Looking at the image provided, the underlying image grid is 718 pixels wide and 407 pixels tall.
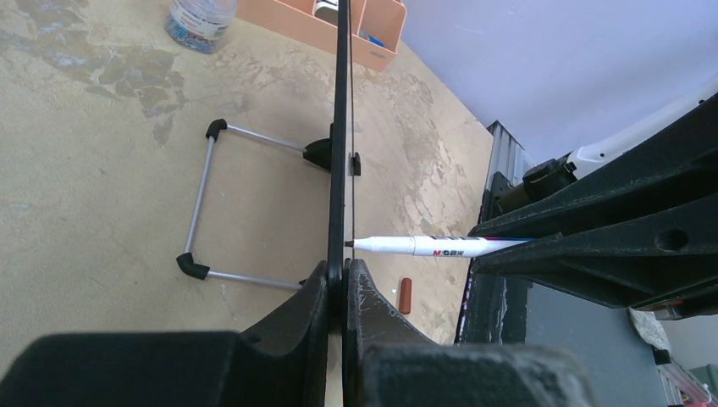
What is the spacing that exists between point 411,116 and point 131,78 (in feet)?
1.348

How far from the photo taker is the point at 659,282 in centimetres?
15.9

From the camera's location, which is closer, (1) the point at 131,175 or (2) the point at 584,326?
(1) the point at 131,175

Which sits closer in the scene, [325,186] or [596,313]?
[325,186]

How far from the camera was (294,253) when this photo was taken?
0.345 metres

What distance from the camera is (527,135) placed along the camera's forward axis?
2.725 feet

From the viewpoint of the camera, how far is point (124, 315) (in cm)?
24.0

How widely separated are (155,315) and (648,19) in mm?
846

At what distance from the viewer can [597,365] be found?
0.581 meters

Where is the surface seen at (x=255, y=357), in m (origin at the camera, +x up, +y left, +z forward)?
(-0.017, 0.012, 0.041)

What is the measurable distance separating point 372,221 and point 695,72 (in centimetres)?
67.9

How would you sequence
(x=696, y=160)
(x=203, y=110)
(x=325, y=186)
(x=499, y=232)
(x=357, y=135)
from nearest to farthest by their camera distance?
(x=696, y=160) → (x=499, y=232) → (x=203, y=110) → (x=325, y=186) → (x=357, y=135)

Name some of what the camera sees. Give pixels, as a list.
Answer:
- thin metal wire stand (199, 204)

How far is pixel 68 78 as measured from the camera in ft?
0.956

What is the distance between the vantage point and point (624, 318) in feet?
2.441

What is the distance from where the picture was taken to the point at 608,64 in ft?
2.260

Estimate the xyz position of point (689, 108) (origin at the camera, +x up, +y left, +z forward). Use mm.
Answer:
(115, -383, 424)

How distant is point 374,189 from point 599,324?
0.516 metres
